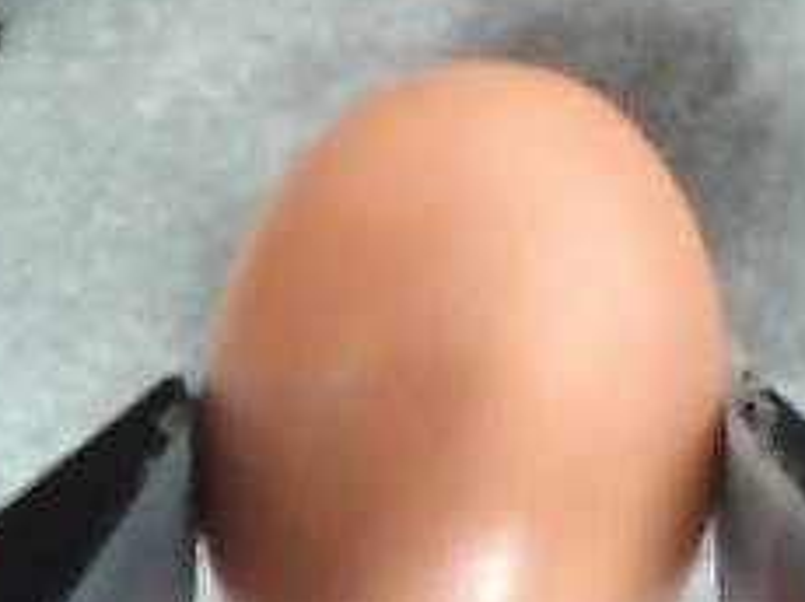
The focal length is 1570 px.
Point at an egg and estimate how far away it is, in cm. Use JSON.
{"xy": [470, 365], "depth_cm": 11.4}
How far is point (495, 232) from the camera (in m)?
0.118
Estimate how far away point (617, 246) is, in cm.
12.1
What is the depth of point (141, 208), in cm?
15.7
